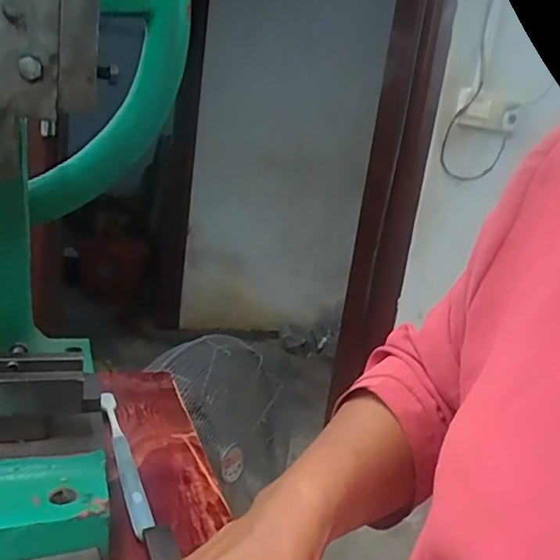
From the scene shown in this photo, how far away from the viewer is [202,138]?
8.171 feet

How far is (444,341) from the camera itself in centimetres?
35.8

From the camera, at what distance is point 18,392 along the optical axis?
328 millimetres

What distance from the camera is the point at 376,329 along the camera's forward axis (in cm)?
168.2

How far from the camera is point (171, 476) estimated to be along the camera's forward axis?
44.0 cm

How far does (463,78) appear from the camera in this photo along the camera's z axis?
142.0 cm

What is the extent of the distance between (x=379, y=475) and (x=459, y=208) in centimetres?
130.9

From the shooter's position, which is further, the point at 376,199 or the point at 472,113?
the point at 376,199

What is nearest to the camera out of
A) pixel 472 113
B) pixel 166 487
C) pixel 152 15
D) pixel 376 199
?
pixel 166 487

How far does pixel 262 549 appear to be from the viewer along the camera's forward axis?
244mm

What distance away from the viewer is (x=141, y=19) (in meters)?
0.52

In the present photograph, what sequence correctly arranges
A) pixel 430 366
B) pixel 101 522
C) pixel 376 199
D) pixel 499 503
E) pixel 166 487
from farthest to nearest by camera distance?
pixel 376 199 > pixel 166 487 > pixel 430 366 > pixel 101 522 > pixel 499 503

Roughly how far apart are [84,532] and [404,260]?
140.8cm

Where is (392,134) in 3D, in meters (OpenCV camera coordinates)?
(0.313, -0.406, 1.534)

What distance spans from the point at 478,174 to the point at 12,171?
1365mm

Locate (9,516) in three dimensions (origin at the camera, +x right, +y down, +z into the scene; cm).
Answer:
(-14.7, 12.9, 30.0)

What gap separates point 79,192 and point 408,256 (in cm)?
118.7

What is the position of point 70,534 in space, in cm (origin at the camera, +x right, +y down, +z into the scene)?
(-11.6, 14.0, 30.4)

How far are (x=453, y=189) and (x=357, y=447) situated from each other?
51.27 inches

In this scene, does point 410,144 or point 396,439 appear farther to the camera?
point 410,144

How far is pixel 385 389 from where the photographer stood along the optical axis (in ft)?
1.17

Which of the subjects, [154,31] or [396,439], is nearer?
[396,439]

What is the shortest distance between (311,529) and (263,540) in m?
0.02
